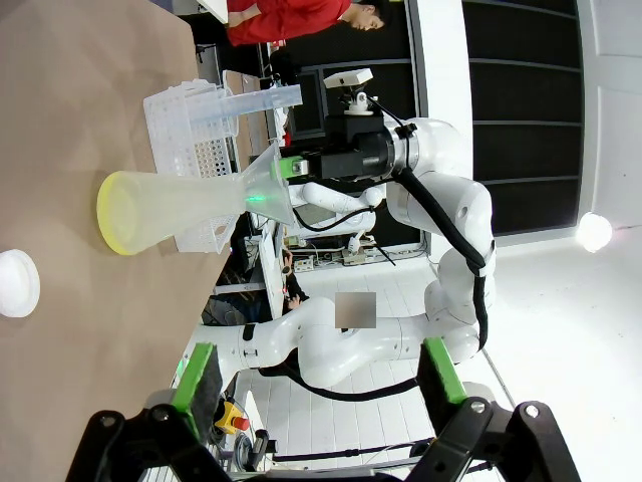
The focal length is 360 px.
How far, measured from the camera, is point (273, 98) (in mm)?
520

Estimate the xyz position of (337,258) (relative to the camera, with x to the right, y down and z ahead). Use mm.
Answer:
(256, 159, 5143)

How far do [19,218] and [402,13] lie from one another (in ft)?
15.23

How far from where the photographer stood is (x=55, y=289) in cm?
27.1

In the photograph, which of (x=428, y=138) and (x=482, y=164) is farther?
(x=482, y=164)

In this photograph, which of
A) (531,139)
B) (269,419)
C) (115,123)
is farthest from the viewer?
(531,139)

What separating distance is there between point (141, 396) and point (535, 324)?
406.0 cm

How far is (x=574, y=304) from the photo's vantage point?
3.57 metres

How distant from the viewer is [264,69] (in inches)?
142.90

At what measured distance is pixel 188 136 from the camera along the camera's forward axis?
1.658ft

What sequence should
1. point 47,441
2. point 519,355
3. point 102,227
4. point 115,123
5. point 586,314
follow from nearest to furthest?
point 47,441 < point 102,227 < point 115,123 < point 519,355 < point 586,314

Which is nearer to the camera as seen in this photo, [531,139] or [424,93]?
[424,93]

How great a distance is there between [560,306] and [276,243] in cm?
345.3

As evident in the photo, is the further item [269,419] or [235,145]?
[269,419]

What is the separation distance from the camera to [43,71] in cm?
25.0

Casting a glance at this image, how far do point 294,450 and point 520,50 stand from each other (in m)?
5.26

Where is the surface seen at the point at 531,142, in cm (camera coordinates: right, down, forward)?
(300.6, -149.3, 440.7)

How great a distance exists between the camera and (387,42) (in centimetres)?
388.4

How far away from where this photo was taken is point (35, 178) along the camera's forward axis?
0.827 feet

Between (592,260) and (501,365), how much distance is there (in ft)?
8.96

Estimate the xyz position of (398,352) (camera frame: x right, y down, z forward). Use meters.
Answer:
(0.185, 0.247, 0.813)

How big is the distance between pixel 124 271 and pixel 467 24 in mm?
4829

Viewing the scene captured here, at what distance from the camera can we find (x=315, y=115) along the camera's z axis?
14.353 feet
